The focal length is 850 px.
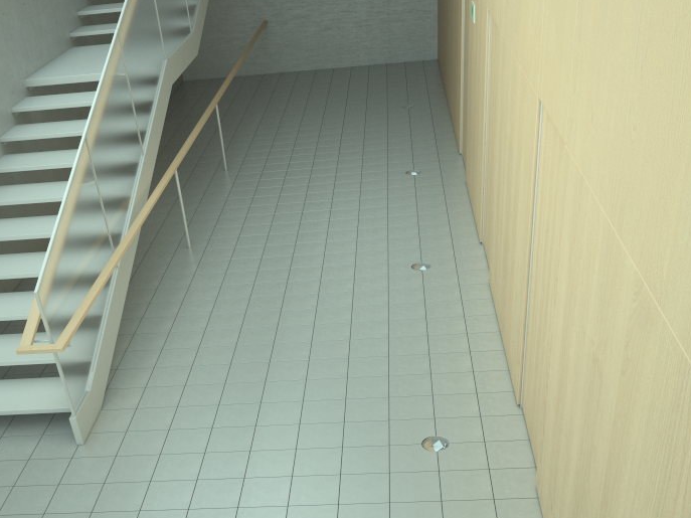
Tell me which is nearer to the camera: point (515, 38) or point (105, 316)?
point (515, 38)

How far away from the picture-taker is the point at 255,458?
5749 mm

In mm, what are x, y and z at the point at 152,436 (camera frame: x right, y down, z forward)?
(-1405, 1238, 6111)

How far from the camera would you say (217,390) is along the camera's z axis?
6.66 metres

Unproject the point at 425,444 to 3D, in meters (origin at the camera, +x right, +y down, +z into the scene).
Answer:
(0.56, 1.22, 5.77)

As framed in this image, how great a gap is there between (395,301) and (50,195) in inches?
130

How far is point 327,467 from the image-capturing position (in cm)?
559

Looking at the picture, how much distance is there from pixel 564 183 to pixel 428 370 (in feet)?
8.39

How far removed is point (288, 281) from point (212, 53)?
32.2ft

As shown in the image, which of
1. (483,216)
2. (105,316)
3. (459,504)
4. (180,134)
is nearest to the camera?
(459,504)

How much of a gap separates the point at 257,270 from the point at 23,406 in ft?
10.3

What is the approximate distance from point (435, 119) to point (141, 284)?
6.19 meters

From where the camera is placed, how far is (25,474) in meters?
5.76

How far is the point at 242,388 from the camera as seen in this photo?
6659 mm

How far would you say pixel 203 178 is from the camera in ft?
38.8

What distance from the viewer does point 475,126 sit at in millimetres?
9500

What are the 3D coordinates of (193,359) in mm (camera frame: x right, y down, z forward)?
(-1263, 805, 7173)

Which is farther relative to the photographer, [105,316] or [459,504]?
[105,316]

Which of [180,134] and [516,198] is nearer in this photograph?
[516,198]

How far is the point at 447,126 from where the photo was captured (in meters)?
13.1

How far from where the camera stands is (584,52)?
4.09 metres

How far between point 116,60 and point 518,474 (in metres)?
5.04

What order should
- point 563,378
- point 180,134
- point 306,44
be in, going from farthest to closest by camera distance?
point 306,44, point 180,134, point 563,378
